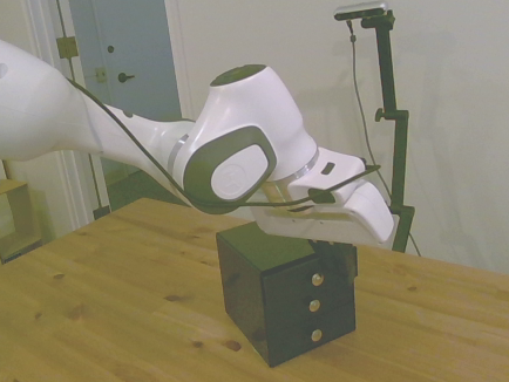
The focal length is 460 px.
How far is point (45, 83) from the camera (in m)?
0.413
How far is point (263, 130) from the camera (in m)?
0.512
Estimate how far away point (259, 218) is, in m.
0.666
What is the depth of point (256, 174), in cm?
49.9
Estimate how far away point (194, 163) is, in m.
0.484
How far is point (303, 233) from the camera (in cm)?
62.4
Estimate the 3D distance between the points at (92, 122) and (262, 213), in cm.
27.1
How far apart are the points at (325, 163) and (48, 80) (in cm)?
32.1
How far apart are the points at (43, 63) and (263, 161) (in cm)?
24.2
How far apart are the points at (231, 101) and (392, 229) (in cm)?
24.2
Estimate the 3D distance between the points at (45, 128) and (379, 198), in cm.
37.1
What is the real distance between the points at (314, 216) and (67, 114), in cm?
32.7
